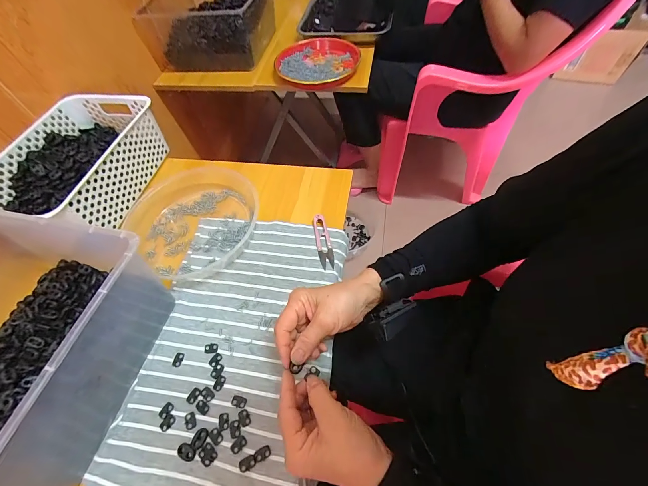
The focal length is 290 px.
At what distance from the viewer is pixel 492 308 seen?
416mm

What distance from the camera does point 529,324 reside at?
400 millimetres

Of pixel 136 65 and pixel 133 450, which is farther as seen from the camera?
pixel 136 65

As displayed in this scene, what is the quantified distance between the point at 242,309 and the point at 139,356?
147 mm

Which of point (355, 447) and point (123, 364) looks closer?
point (355, 447)

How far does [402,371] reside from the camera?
1.422 feet

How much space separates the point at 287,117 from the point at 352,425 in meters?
1.01

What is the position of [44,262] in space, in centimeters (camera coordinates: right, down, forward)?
(-47.7, 3.4, 50.0)

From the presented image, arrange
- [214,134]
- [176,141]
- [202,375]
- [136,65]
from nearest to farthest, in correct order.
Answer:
[202,375], [136,65], [176,141], [214,134]

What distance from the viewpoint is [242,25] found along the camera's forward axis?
0.76m

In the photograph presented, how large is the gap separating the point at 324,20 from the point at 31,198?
0.89 metres

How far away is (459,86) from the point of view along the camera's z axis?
2.480 feet

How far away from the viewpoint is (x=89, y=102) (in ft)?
2.00

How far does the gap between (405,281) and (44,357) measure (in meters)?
0.48

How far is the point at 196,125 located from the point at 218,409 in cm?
119.7

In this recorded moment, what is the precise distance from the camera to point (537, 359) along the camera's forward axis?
15.37 inches

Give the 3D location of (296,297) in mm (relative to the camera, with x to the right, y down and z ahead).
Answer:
(-33, 64, 342)

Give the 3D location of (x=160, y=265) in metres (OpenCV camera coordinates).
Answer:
(-0.273, 0.038, 0.489)

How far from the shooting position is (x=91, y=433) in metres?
0.35

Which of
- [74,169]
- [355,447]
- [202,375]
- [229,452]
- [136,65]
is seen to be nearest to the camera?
[355,447]

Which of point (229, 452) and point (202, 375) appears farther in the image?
point (202, 375)

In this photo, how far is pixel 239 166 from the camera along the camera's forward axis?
613 millimetres

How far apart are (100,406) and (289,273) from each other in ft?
0.96
